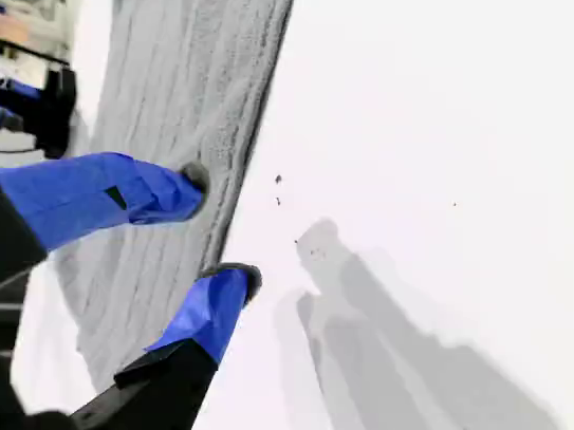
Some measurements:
**Distance between point (x=267, y=191) and point (x=189, y=236) please
a. 0.103 m
b. 0.066 m**
b

**what's the real distance point (x=372, y=260) to point (x=403, y=98)
a. 0.025 m
b. 0.014 m
c. 0.046 m**
c

**Let me know the depth of point (x=372, y=260).
a. 0.275 m
b. 0.067 m
c. 0.136 m**
c

**I need the actual distance from point (x=468, y=312) to point (x=508, y=204), not the on-screen one.
a. 0.026 m
b. 0.122 m
c. 0.056 m**
a

**How far is point (x=267, y=191) from me, looking through this camera?
a. 0.101 m
b. 0.185 m**
b

**I need to know: is point (x=508, y=204) nearer the camera than point (x=403, y=98) is?
a. Yes
b. No**
a

**Depth reading at point (x=467, y=139)?
a. 0.070 m
b. 0.117 m**
b

